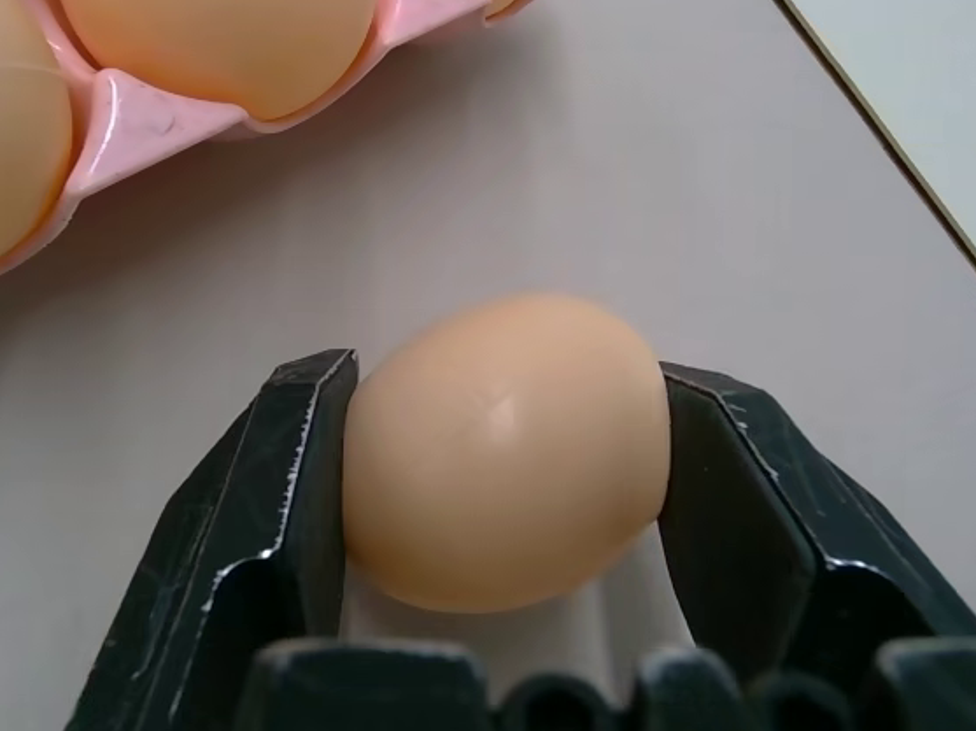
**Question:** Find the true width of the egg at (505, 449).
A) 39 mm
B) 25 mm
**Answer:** A) 39 mm

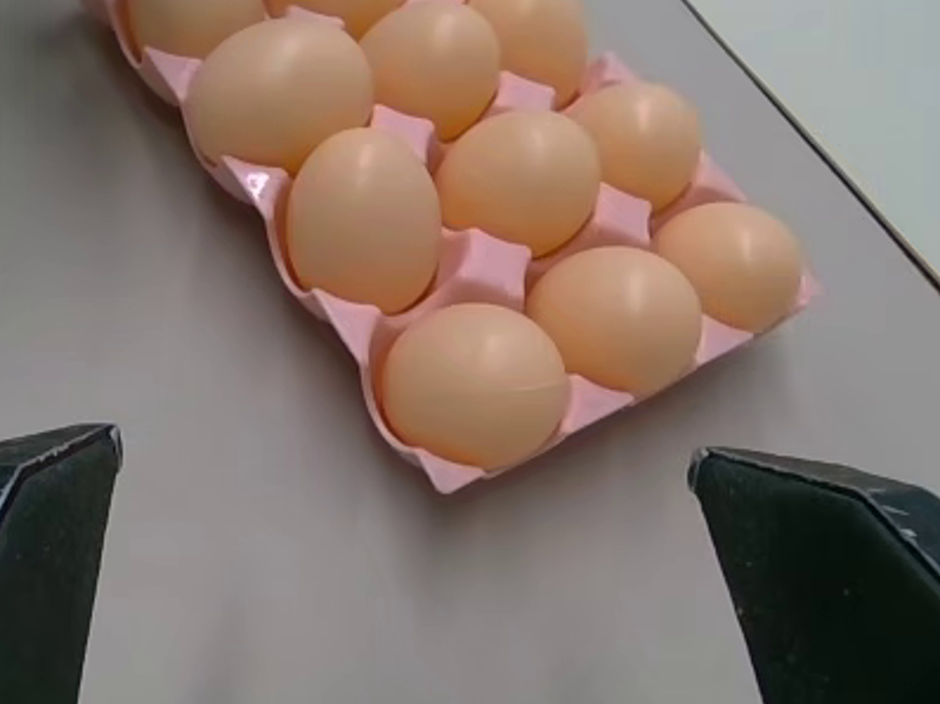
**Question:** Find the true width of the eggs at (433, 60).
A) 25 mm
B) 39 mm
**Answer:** B) 39 mm

